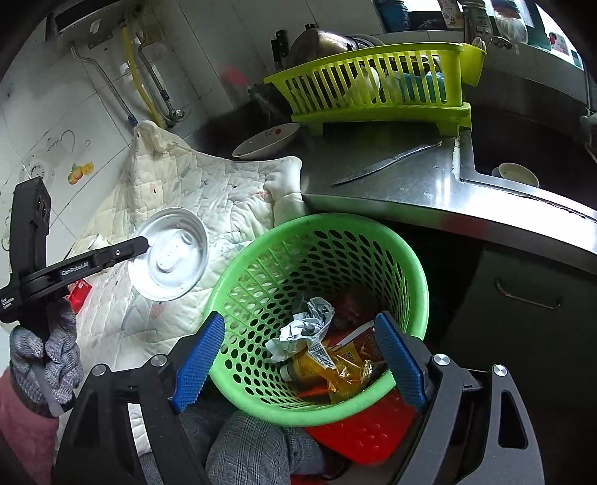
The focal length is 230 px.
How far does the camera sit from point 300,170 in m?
0.382

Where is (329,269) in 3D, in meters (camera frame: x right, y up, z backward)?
(0.053, -0.027, -0.387)

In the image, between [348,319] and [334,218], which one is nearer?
[334,218]

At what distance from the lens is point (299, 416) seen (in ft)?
0.522

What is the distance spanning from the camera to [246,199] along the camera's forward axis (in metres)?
0.351

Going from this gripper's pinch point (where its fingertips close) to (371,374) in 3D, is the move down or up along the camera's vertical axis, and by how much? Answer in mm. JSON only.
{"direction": "down", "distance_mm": 117}

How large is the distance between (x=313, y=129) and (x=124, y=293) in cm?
52.6

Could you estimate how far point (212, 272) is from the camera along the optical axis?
0.305m

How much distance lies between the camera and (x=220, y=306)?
296 millimetres

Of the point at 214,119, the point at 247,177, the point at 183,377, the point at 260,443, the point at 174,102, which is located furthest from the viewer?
the point at 214,119

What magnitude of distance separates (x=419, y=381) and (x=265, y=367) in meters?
0.314

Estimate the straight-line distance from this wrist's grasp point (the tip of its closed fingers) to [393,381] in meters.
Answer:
0.105

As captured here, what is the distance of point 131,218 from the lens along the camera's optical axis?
53.2 centimetres

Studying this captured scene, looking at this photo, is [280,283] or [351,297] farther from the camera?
[280,283]

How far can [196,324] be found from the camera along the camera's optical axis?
288 mm

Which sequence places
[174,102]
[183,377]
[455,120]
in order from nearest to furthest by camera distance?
[183,377]
[455,120]
[174,102]

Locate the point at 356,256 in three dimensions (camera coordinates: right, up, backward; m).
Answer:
(0.088, -0.004, -0.335)

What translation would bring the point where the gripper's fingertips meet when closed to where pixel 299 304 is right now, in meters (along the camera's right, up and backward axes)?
(0.002, -0.055, -0.277)

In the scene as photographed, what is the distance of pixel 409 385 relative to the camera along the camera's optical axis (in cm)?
6.9

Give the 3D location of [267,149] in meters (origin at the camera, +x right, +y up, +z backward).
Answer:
(-0.067, 0.229, -0.461)

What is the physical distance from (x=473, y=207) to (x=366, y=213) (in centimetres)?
13.9

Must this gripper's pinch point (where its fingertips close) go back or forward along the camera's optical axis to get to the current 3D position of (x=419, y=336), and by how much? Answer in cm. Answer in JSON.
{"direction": "forward", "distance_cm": 4.1}

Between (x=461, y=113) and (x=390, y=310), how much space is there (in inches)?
13.91

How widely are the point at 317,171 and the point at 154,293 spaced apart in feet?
0.986

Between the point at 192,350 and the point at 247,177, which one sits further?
the point at 247,177

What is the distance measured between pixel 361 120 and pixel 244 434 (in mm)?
590

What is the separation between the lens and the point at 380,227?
0.267 meters
